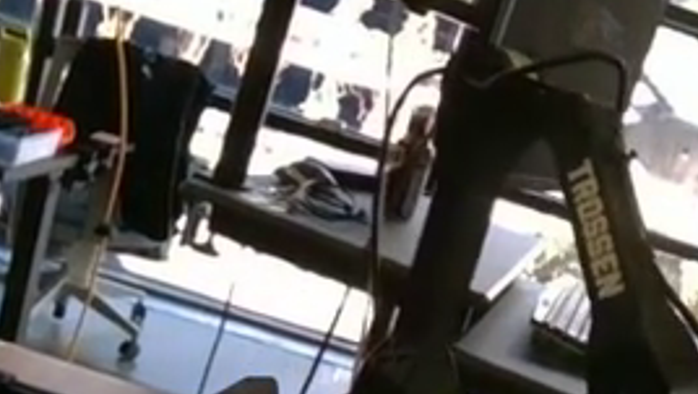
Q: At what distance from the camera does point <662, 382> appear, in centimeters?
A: 49.3 cm or so.
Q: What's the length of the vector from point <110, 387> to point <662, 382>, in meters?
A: About 0.548 m apart.
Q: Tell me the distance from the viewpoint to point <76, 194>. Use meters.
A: About 2.774 m from the camera.
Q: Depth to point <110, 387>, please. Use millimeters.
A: About 830 mm from the camera.
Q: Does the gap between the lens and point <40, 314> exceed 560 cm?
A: no
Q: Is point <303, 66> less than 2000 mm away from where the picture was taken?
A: no
